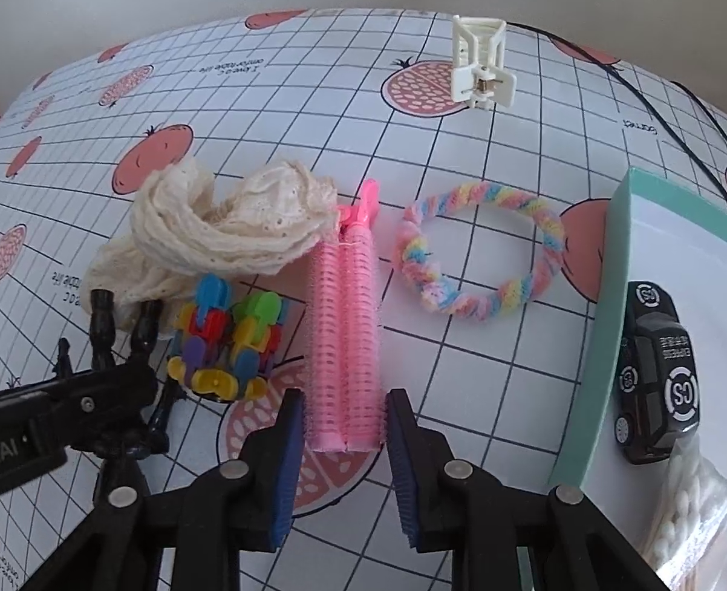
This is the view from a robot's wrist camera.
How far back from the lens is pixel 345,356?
11.7 cm

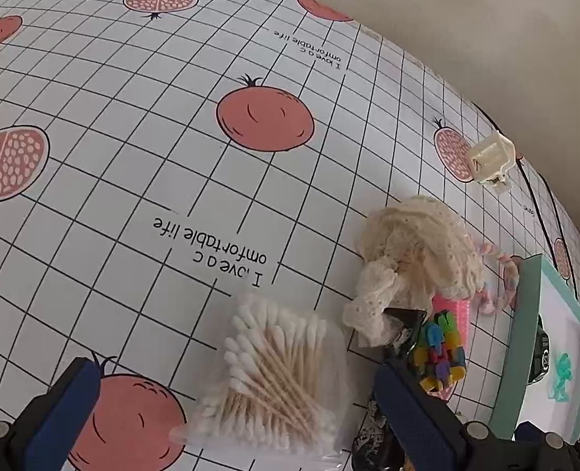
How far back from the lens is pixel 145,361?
14.4 cm

